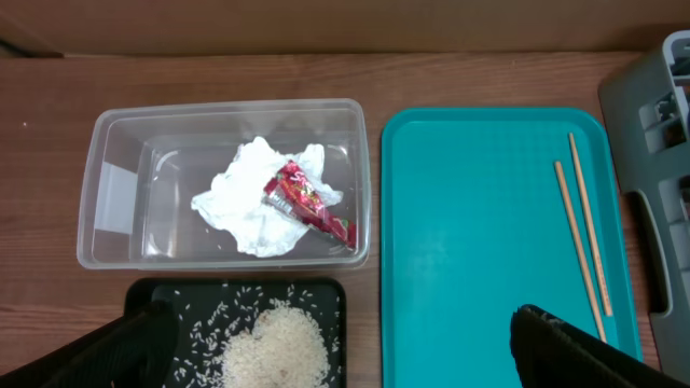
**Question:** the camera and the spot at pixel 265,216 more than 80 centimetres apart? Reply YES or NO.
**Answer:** NO.

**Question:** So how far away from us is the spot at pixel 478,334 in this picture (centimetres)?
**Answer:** 43.3 centimetres.

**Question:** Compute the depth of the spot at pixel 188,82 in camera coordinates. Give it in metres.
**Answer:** 0.533 metres.

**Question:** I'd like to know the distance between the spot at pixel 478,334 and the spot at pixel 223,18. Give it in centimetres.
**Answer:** 52.7 centimetres.

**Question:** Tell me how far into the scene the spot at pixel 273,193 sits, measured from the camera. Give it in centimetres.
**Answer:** 44.3 centimetres.

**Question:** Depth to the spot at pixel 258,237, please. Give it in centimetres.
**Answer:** 45.4 centimetres.

